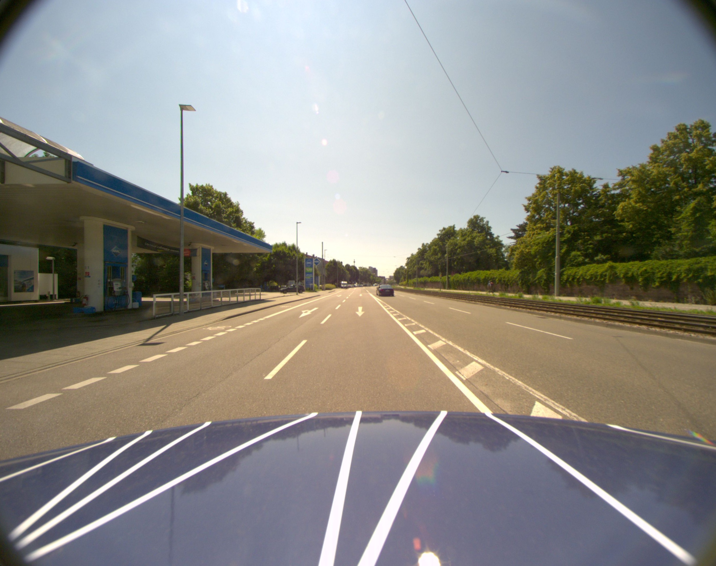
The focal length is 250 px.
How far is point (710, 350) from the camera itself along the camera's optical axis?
20.5ft

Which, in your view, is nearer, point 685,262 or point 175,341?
point 175,341

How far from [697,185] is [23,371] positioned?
41.9 meters

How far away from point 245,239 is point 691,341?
22.6 meters

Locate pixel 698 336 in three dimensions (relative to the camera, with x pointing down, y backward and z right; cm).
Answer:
(154, -770, 1038)

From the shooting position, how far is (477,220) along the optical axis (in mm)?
61571

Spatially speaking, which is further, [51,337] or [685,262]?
[685,262]

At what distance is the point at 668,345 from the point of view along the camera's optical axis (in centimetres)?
676

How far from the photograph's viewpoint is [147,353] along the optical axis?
673cm

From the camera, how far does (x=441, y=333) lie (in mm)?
8093

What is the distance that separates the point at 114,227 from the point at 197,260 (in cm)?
691

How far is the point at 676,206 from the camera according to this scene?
2425 cm

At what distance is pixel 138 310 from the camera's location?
14091 mm

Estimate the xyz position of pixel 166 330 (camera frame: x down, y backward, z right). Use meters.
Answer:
(1.71, -9.72, -7.47)

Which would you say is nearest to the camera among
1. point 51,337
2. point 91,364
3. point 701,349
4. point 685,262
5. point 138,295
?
point 91,364

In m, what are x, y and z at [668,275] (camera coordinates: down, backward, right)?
(-0.72, -16.91, 20.80)

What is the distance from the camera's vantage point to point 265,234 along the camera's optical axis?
2543 inches

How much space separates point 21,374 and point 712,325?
2076 cm

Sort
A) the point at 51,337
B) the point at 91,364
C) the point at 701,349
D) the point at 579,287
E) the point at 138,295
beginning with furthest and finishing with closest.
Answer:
the point at 579,287 → the point at 138,295 → the point at 51,337 → the point at 701,349 → the point at 91,364

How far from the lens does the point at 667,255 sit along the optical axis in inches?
727

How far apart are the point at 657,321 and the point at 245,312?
20.3 meters

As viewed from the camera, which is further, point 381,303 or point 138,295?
point 381,303

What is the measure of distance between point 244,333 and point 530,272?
33.0 m
